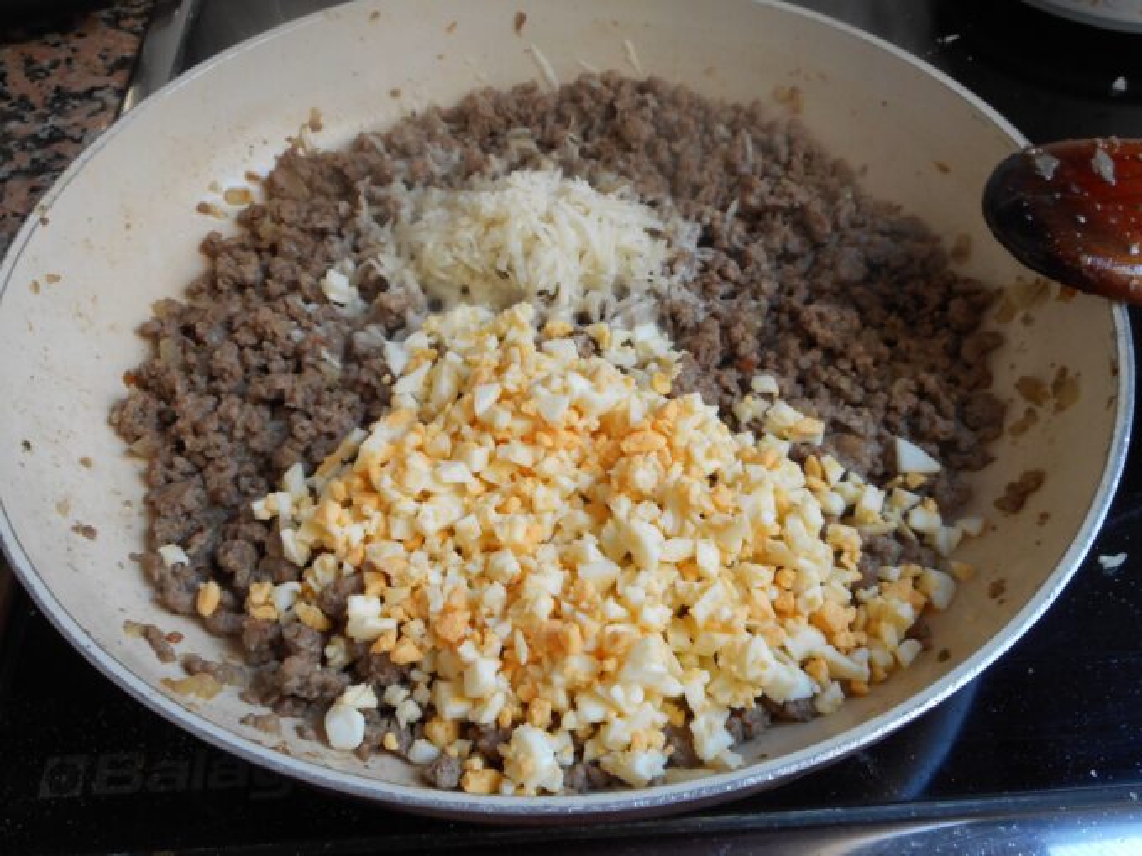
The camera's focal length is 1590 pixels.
Query: What is the true length of the grated cheese at pixel (526, 244), not its size in pixels?
Result: ~2.9in
Query: Judging by the image, how wide do you think the browned minced meat at pixel (731, 316) is?
Result: ~8.4in
Query: Where along the depth axis is the browned minced meat at pixel (731, 316), counting from the camera?
Result: ~15.7in
Query: I want to know how far the grated cheese at pixel (526, 244) is from the browned minced meat at pixel (731, 316).
Result: ~2.2in
